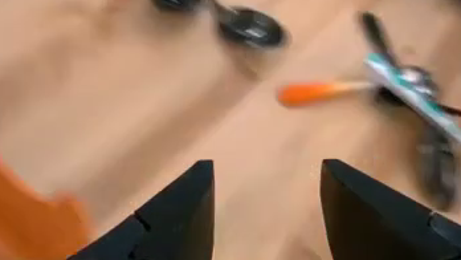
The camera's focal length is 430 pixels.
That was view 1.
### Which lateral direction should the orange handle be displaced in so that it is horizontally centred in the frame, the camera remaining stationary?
left

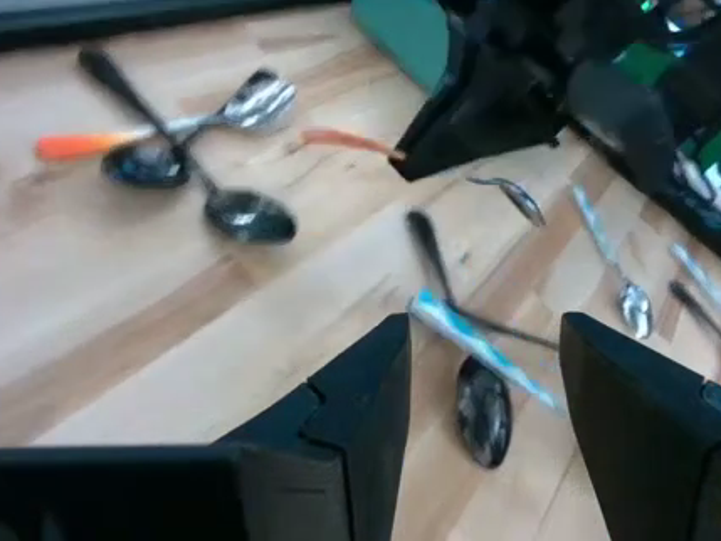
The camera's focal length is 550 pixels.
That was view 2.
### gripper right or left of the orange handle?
right

